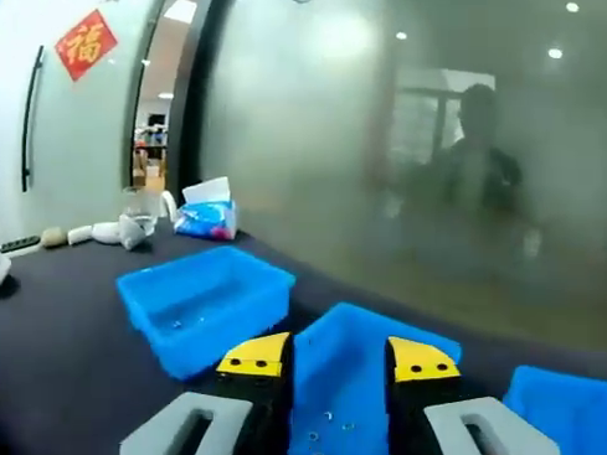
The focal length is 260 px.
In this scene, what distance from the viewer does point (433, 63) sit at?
257 millimetres

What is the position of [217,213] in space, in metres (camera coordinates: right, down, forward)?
(-0.160, -0.024, 0.473)

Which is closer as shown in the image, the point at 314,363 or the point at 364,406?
the point at 364,406

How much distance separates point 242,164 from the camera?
548 mm

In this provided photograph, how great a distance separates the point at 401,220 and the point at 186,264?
27.9 cm

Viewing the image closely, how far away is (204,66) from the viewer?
0.607 m

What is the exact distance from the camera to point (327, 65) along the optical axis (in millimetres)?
364

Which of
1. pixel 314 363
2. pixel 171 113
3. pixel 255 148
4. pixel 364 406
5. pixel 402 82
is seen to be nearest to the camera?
pixel 364 406

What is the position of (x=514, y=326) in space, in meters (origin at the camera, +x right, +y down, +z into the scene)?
(0.266, 0.136, 0.241)

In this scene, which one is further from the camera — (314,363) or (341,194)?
(341,194)

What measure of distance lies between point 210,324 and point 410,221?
267 mm

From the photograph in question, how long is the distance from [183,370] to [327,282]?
0.247 metres

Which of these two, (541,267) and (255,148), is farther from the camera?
(255,148)

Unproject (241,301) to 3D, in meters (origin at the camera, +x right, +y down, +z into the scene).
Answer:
(-0.058, 0.068, 0.231)

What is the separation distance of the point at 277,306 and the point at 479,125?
310mm

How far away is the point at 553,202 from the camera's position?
194 millimetres

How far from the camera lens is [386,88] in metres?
0.309

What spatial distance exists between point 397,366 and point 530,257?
273 mm

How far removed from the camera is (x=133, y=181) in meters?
1.350

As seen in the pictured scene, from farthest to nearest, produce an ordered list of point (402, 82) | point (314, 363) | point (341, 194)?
point (341, 194) > point (402, 82) > point (314, 363)

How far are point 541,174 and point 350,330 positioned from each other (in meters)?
0.271

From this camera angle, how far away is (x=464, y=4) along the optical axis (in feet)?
0.654

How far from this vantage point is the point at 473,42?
0.699ft
